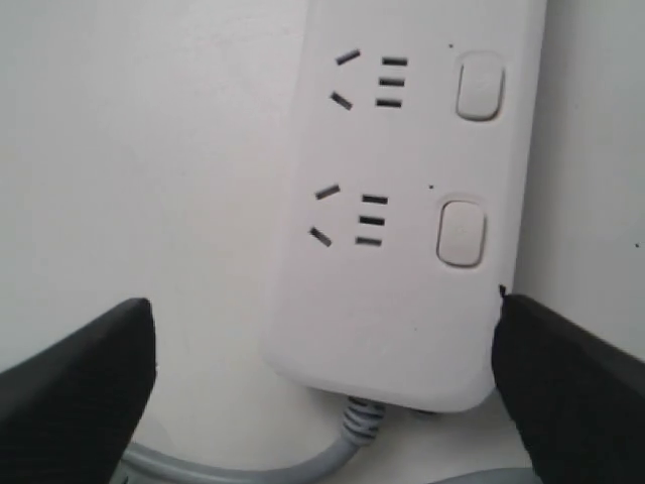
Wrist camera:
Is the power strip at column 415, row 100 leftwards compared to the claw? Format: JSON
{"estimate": false}
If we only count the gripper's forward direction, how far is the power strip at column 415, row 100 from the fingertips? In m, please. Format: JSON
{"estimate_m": 0.044}
